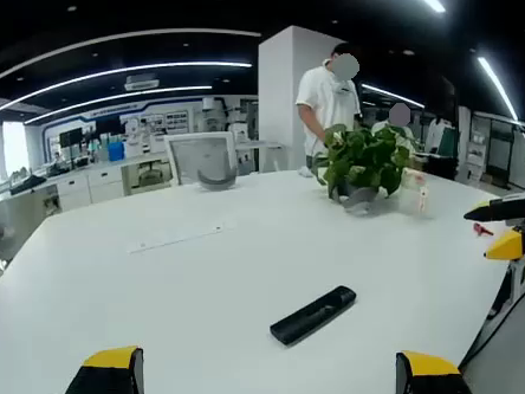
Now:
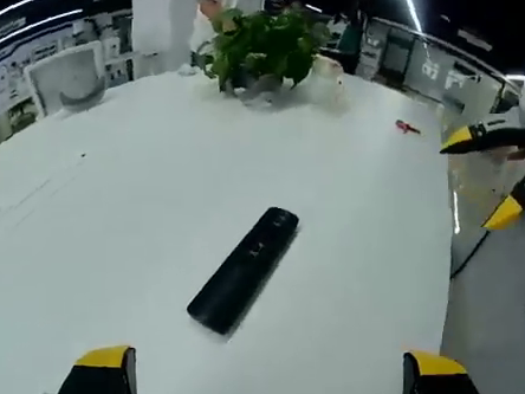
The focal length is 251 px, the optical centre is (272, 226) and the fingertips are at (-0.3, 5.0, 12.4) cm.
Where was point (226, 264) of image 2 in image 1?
[299, 311]
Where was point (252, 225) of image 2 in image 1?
[324, 294]
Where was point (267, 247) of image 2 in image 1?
[329, 309]
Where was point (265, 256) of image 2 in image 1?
[325, 313]
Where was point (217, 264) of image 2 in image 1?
[295, 312]
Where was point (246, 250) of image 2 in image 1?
[314, 307]
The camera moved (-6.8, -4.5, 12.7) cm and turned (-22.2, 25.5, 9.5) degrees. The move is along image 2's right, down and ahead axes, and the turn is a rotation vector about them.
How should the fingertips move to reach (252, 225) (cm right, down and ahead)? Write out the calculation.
Match in image 1: (324, 294)
Lens distortion: too large to triangulate
Estimated depth ≈ 27.5 cm
Right of the camera = (x - centre x) × depth / focal length = (252 - 272) × 27.5 / 251 = -2.2 cm
Down from the camera = (y - centre y) × depth / focal length = (225 - 226) × 27.5 / 251 = -0.1 cm
From the fingertips = (right, down, depth) - fingertips = (-2.2, -0.1, 27.5) - (-0.3, 5.0, 12.4) = (-1.9, -5.1, 15.1) cm
Would the fingertips close on that exact spot? no
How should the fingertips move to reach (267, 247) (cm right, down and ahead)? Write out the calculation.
Match in image 1: (329, 309)
Lens distortion: too large to triangulate
Estimated depth ≈ 23.5 cm
Right of the camera = (x - centre x) × depth / focal length = (267 - 272) × 23.5 / 251 = -0.5 cm
Down from the camera = (y - centre y) × depth / focal length = (247 - 226) × 23.5 / 251 = 2.0 cm
From the fingertips = (right, down, depth) - fingertips = (-0.5, 2.0, 23.5) - (-0.3, 5.0, 12.4) = (-0.2, -3.0, 11.1) cm
Would the fingertips close on that exact spot? no
